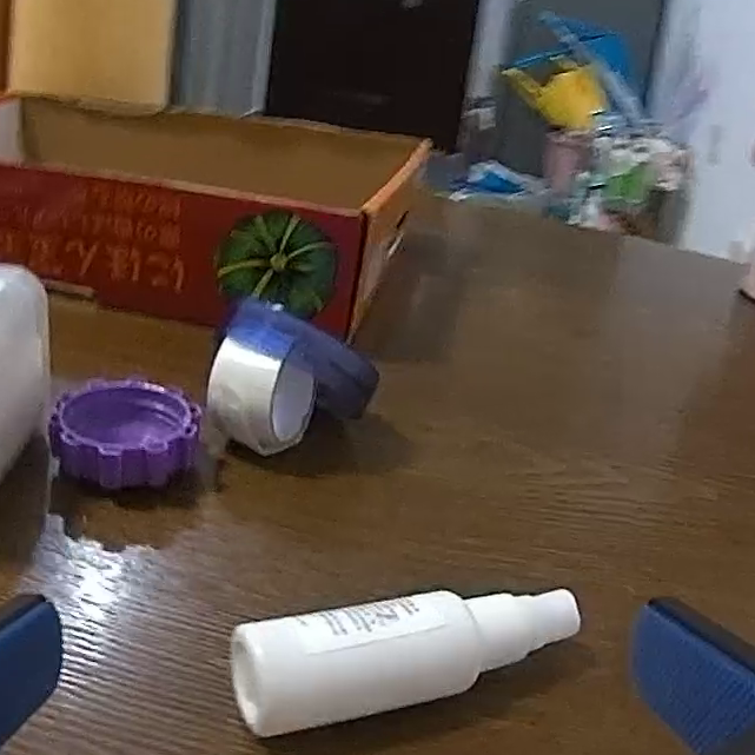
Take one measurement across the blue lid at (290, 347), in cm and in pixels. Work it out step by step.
Actual size ~ 6.3 cm
Edge pixels: (232, 307), (370, 402)
Size in the image = sqrt((370 - 232)**2 + (402 - 307)**2) = 168 px
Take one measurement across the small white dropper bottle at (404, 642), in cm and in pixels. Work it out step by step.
Actual size ~ 2.8 cm
Edge pixels: (396, 598), (415, 704)
Size in the image = sqrt((415 - 396)**2 + (704 - 598)**2) = 108 px
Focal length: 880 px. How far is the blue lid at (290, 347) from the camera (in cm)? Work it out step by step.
Depth = focal length * actual size / size in the image = 880 * 6.3 / 168 = 33.0 cm
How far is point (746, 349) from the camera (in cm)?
51.6
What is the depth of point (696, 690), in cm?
10.8
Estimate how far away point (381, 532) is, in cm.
29.8
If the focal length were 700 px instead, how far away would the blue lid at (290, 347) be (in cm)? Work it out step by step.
Depth = focal length * actual size / size in the image = 700 * 6.3 / 168 = 26.2 cm
